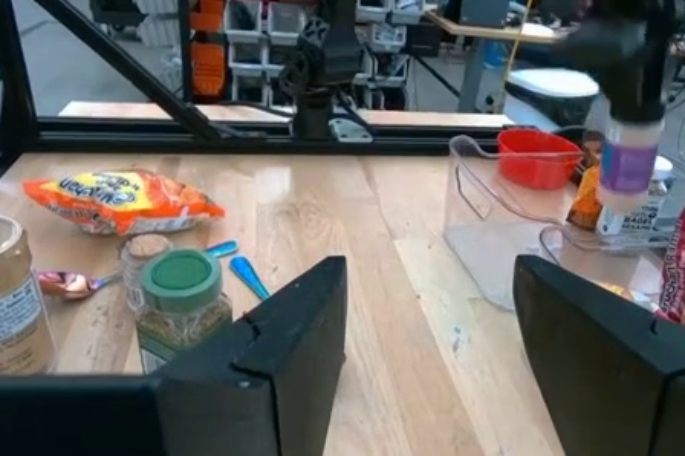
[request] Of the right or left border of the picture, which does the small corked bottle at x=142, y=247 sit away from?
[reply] Right
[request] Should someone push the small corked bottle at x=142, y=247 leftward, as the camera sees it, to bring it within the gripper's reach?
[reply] No
